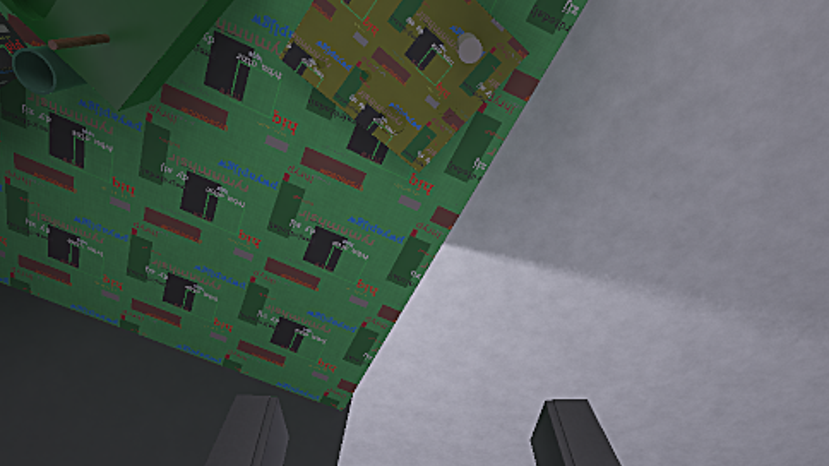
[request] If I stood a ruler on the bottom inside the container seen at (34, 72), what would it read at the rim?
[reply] approximately 45 millimetres
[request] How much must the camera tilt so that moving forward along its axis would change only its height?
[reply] approximately 29 degrees
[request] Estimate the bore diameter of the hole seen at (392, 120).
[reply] approximately 29 millimetres
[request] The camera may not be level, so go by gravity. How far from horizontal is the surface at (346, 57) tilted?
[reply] approximately 0 degrees
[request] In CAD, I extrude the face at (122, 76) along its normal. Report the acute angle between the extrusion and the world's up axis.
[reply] approximately 0 degrees
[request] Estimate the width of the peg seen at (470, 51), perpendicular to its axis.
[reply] approximately 19 millimetres
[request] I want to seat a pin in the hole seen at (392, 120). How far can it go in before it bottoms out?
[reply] approximately 6 millimetres
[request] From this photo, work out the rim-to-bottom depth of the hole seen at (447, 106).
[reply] approximately 3 millimetres
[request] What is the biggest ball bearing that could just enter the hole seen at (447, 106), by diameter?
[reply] approximately 20 millimetres
